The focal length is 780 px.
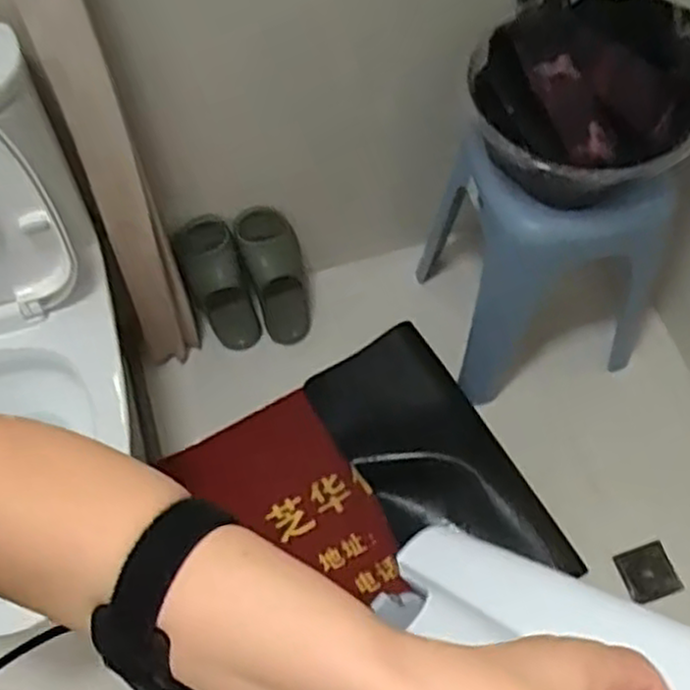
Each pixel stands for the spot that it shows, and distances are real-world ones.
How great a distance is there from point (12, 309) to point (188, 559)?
0.98 m

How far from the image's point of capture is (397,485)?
1.42m

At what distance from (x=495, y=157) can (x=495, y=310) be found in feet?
1.03

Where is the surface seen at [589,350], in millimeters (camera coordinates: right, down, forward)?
(509, 15, 1602)

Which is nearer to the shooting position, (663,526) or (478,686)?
(478,686)

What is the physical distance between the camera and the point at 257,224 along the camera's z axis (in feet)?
4.91

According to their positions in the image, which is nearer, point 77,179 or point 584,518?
point 77,179

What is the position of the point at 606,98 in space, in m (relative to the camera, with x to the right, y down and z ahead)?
(0.352, -0.327, 1.071)

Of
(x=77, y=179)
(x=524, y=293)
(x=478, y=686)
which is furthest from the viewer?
(x=524, y=293)

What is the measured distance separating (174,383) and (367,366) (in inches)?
15.85

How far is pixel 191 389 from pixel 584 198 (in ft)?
2.88

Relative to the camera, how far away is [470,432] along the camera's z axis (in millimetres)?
1480

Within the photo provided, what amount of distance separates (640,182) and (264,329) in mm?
773

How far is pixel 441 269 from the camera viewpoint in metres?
1.72

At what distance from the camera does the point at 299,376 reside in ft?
5.32

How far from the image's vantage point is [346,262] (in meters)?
1.72

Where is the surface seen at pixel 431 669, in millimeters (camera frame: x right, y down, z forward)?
(29, 108, 248)

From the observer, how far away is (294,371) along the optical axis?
1631mm

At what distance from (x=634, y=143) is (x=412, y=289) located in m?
0.65

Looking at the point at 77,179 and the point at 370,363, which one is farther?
the point at 370,363

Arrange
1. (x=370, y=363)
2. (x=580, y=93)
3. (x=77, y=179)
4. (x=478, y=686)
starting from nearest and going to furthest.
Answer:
(x=478, y=686) → (x=580, y=93) → (x=77, y=179) → (x=370, y=363)

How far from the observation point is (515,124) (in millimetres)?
1103

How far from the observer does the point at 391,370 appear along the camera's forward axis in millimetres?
1555
